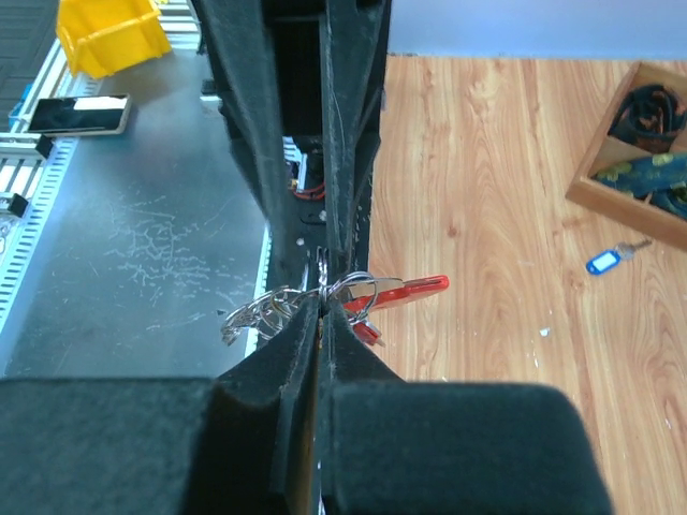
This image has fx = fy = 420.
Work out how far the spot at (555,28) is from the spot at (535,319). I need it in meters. Roughly 0.530 meters in a straight line.
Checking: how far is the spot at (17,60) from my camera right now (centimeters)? Estimated at 192.7 centimeters.
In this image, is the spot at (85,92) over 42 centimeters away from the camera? yes
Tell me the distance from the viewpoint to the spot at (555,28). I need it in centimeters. About 72.1 centimeters from the camera.
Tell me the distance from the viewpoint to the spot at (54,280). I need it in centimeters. Roughly 58.3 centimeters from the viewpoint.
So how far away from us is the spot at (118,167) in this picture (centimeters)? 65.8 centimeters.
